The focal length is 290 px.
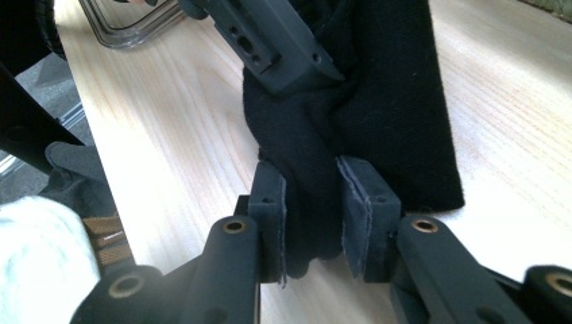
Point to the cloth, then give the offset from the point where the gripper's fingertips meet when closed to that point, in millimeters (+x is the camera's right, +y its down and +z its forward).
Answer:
[378,101], offset (21, -25, -20)

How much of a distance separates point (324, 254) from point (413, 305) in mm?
30

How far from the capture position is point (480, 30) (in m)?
0.125

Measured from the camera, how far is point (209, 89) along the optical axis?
0.155 metres

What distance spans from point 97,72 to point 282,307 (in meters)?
0.183

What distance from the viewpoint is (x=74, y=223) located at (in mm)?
199

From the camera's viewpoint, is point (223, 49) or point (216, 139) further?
point (223, 49)

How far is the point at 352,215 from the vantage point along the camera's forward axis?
7.5 cm

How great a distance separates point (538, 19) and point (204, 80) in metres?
0.154

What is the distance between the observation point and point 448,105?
115 millimetres

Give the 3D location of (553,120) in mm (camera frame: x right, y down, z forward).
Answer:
(95, -14, 103)

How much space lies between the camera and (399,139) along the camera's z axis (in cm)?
9.2

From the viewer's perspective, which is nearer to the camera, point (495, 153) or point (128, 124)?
point (495, 153)

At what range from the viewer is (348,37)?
0.305 ft

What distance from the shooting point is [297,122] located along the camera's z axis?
0.082 m

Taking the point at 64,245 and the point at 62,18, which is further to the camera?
the point at 62,18

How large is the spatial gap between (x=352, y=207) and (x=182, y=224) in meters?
0.083

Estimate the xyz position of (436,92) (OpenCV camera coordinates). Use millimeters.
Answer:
(49, -22, 95)
